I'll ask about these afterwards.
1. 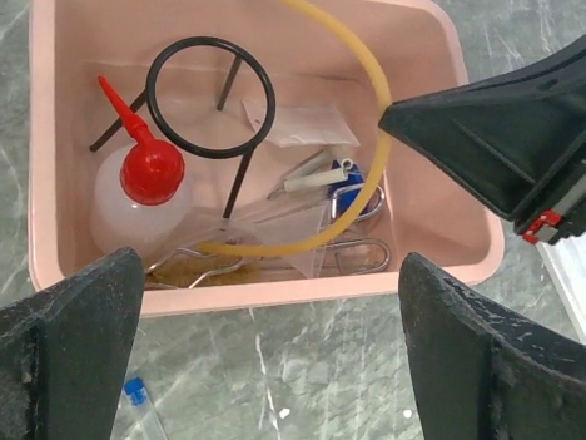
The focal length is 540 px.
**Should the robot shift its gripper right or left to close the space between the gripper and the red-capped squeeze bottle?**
left

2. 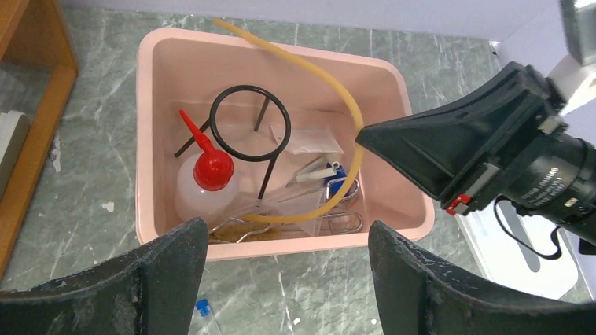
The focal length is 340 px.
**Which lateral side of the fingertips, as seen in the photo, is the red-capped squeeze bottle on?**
left

